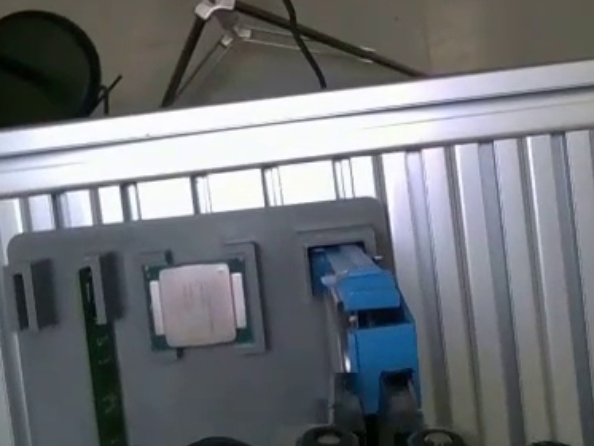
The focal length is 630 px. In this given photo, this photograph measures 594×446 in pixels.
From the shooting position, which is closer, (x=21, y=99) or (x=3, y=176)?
(x=3, y=176)

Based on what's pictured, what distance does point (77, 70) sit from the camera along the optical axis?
106.2 cm

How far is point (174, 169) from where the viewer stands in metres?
0.354

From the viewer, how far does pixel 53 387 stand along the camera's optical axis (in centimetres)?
34.7

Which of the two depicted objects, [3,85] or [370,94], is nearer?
[370,94]

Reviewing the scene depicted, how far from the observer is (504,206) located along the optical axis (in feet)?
1.151

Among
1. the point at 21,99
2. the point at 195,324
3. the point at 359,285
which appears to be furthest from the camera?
the point at 21,99

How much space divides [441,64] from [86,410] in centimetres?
93.9

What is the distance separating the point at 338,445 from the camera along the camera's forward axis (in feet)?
0.373

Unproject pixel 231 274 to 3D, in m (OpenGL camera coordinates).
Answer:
(-0.034, -0.027, -0.336)

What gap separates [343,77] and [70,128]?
78.7 cm

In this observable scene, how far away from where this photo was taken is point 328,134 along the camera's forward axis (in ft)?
1.159

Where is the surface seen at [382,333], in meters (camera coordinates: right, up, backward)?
(0.023, -0.029, -0.166)

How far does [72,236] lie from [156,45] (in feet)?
2.801

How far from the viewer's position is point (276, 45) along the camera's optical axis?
3.468 feet

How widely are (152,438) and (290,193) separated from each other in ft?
0.501

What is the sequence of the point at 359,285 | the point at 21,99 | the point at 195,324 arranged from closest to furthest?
1. the point at 359,285
2. the point at 195,324
3. the point at 21,99

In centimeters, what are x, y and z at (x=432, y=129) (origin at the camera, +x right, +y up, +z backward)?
(7.6, 5.3, -35.2)

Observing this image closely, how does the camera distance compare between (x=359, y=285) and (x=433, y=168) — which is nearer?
(x=359, y=285)

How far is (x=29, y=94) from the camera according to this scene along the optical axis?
3.491ft

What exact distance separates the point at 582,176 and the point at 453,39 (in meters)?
0.833

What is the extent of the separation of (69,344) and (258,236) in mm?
118

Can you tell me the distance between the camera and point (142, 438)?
13.60 inches
